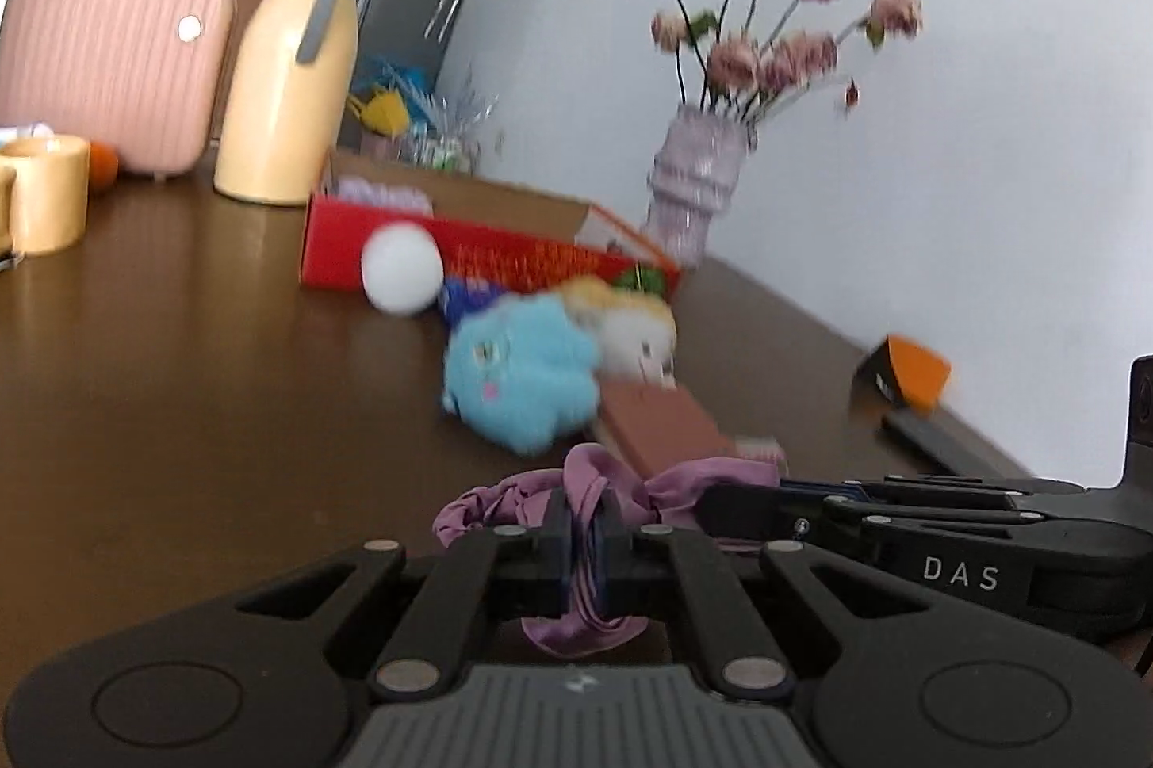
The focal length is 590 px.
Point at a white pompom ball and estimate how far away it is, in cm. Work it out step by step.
Position in the image: (400, 269)
Endpoints: (402, 222), (402, 315)
Size in the image = 315 - 222 = 93 px
Real size ≈ 6.9 cm
Depth = focal length × real size / size in the image = 590 × 6.9 / 93 = 43.8 cm
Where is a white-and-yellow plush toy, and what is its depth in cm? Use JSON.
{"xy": [634, 330], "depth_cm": 38.6}
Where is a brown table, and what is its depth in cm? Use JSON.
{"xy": [151, 398], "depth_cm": 24.1}
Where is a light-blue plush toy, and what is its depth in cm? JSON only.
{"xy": [521, 372], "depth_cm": 31.5}
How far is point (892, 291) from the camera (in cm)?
79.7
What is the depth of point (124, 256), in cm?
35.3
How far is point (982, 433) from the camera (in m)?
0.662
